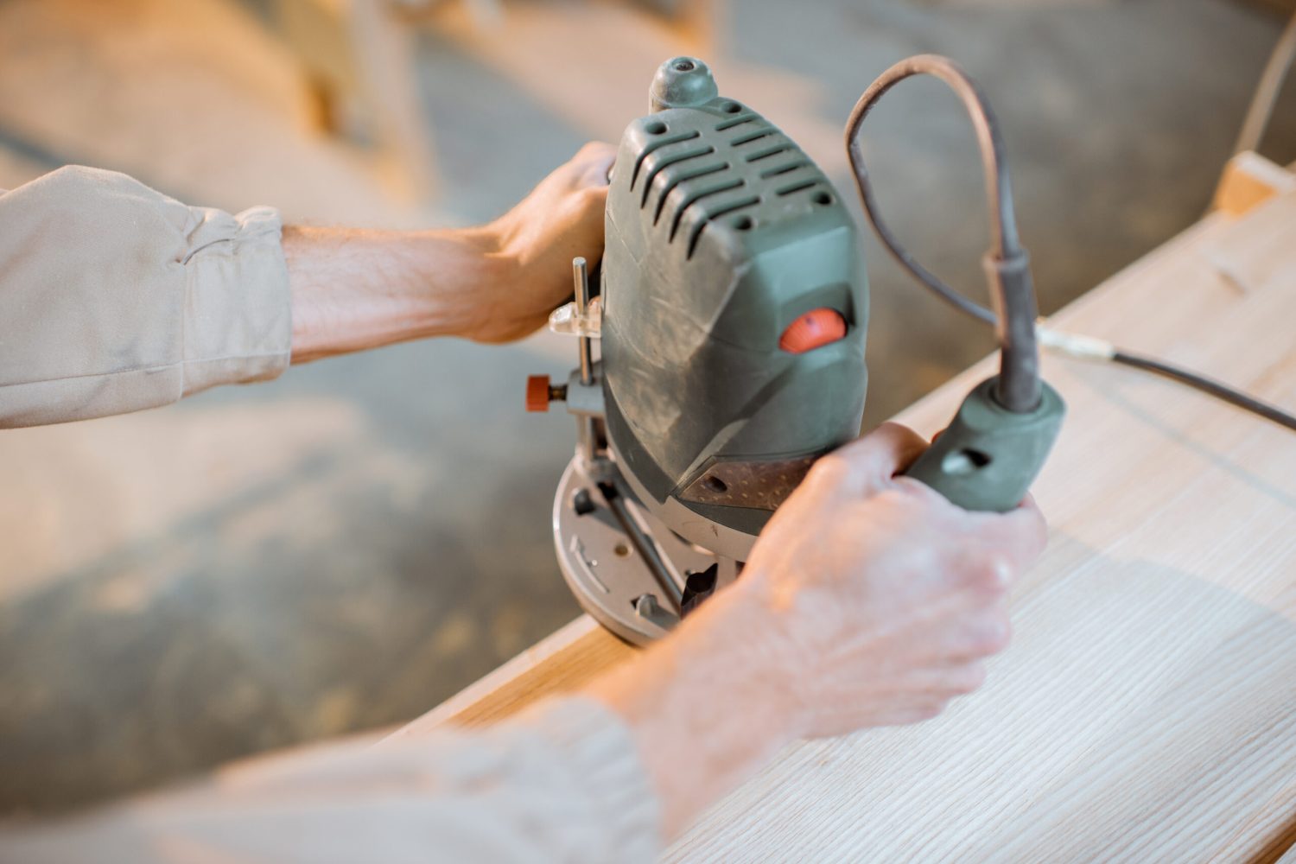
[INFO] deeper object, the green router body vs the white wire connector: The white wire connector
[INFO] real distance the metal base plate at (621, 555) to the metal guide rod at (585, 357): 10.4 cm
[INFO] pixel (354, 249) distance from the green router body at (722, 314): 27.6 cm
[INFO] nearer to lens (pixel (1290, 308) / the metal guide rod at (585, 357)): The metal guide rod at (585, 357)
[INFO] distance from camera to the metal base plate: 70.9 cm
